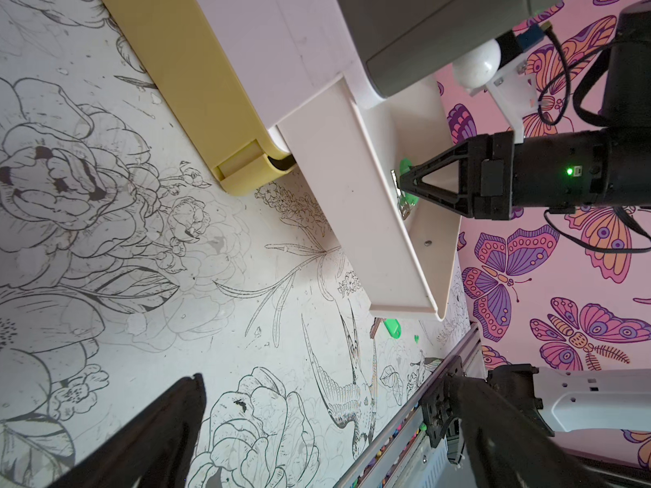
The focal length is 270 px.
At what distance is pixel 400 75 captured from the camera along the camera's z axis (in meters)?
0.121

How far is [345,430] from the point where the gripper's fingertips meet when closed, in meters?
0.231

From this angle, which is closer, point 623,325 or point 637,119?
point 637,119

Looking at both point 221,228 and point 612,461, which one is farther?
point 612,461

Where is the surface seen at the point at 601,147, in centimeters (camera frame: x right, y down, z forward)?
(19.7, -6.5, 18.8)

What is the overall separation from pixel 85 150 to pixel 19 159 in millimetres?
27

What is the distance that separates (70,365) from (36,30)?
0.561ft

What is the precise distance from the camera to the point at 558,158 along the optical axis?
199 mm

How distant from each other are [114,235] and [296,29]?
14.8cm

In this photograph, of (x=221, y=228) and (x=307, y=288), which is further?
(x=307, y=288)

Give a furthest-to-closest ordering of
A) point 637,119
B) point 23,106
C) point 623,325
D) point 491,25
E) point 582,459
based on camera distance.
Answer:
point 582,459 > point 623,325 > point 637,119 > point 23,106 > point 491,25

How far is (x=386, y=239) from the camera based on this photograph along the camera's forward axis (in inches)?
7.31

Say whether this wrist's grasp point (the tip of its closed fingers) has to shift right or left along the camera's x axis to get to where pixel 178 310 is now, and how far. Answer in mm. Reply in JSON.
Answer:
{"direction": "left", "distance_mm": 101}

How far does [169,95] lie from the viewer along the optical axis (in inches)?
7.62

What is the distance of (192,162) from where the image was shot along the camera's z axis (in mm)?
207

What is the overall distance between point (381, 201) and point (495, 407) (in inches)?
4.46

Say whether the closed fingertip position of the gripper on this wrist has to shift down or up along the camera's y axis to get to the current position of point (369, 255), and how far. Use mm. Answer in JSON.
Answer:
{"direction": "up", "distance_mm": 41}

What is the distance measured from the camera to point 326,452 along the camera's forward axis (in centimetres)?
26.2

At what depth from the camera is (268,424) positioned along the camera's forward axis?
22.2 centimetres

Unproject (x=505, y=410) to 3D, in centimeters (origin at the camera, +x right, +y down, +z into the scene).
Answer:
(5.3, 4.5, 7.9)

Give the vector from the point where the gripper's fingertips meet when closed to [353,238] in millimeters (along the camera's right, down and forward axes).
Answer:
(17, -53, 103)

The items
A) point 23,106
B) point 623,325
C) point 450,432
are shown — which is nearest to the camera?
point 23,106

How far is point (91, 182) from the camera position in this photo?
0.162 meters

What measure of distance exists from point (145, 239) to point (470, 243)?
735 mm

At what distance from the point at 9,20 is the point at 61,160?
7.1 centimetres

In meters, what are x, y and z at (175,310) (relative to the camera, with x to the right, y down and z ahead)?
(-0.099, 0.041, 0.185)

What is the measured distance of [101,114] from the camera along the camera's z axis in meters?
0.170
